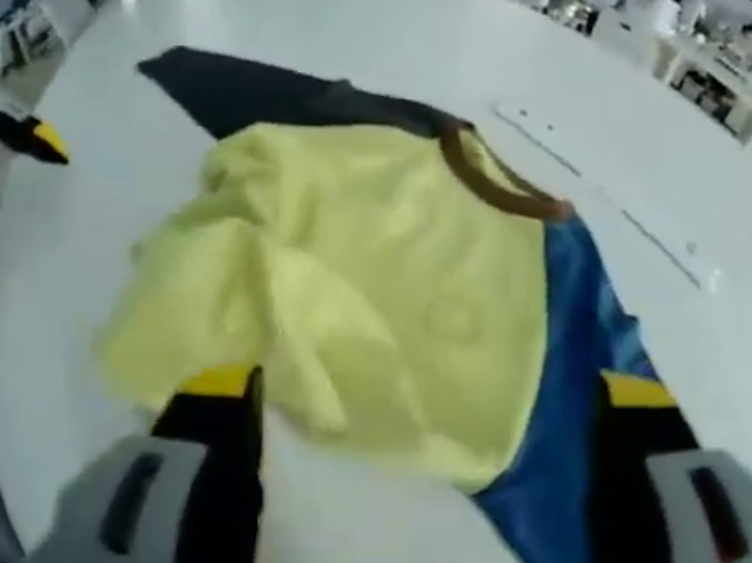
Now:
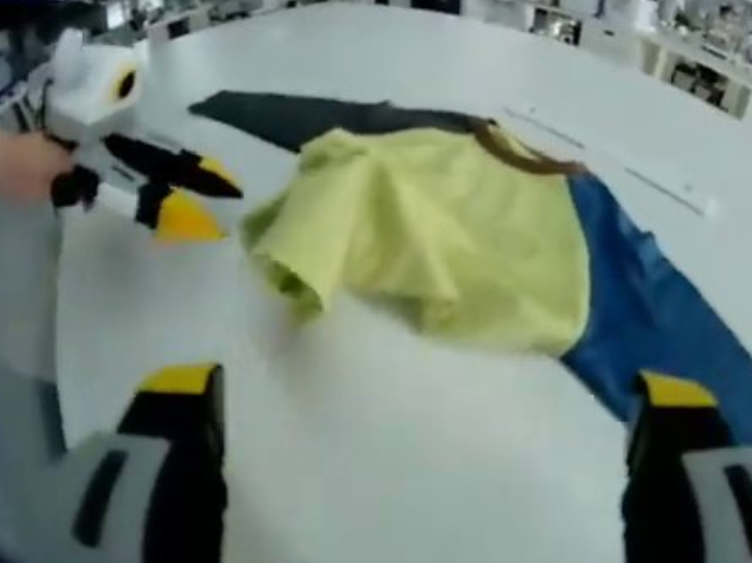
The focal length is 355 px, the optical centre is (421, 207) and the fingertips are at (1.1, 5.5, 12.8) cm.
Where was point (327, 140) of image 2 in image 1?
[243, 139]
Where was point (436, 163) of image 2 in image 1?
[383, 179]
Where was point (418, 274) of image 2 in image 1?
[295, 379]
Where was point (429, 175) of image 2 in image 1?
[366, 201]
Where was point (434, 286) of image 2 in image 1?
[315, 402]
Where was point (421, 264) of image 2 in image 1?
[299, 372]
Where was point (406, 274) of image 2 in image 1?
[283, 374]
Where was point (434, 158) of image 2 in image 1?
[383, 171]
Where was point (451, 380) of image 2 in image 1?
[333, 500]
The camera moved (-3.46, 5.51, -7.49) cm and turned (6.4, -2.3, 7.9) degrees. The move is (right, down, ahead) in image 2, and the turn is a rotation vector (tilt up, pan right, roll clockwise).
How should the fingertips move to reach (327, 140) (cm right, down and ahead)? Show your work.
Same point in image 1: (243, 139)
Lens distortion: too large to triangulate
Estimated depth ≈ 30.8 cm
Right of the camera ≈ -8.5 cm
Down from the camera ≈ -6.1 cm
From the fingertips = (right, down, depth) - fingertips = (-8.5, -6.1, 30.8) - (1.1, 5.5, 12.8) = (-9.6, -11.6, 18.0) cm
Is that point where the fingertips would close? no
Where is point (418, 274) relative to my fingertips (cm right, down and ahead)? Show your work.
Same point in image 1: (295, 379)
Lens distortion: too large to triangulate
Estimated depth ≈ 19.5 cm
Right of the camera = (x - centre x) × depth / focal length = (418 - 421) × 19.5 / 355 = -0.2 cm
Down from the camera = (y - centre y) × depth / focal length = (274 - 207) × 19.5 / 355 = 3.7 cm
From the fingertips = (right, down, depth) - fingertips = (-0.2, 3.7, 19.5) - (1.1, 5.5, 12.8) = (-1.3, -1.8, 6.7) cm
Is that point where the fingertips would close? no
